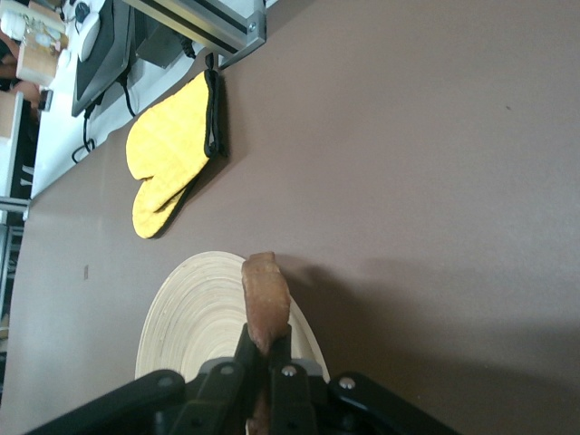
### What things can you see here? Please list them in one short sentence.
I can see a yellow oven mitt with black trim, a round pale plate, a brown elongated object in a black gripper, and a desk with cables and a computer mouse.

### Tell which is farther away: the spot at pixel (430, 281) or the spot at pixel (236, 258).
spot at pixel (236, 258)

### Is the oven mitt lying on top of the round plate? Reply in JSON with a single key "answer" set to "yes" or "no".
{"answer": "no"}

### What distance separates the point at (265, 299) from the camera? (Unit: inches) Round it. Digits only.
6

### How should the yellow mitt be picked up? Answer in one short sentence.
Pinch its soft fabric gently between the gripper's jaws and lift it clear of the surface.

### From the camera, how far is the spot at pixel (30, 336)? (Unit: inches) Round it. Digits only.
37

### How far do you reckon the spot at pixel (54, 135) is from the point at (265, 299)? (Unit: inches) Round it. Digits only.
48

